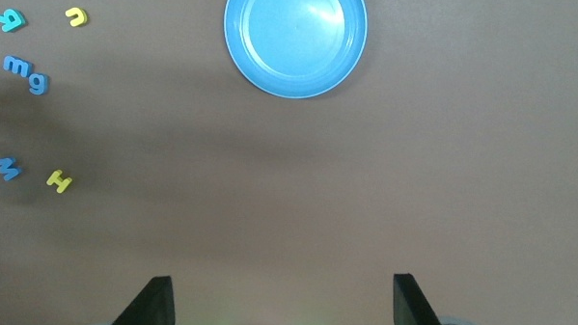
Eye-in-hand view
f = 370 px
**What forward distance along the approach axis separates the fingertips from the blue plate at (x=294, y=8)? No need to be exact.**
Approximately 38 centimeters.

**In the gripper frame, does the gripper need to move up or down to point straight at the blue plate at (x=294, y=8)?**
Up.

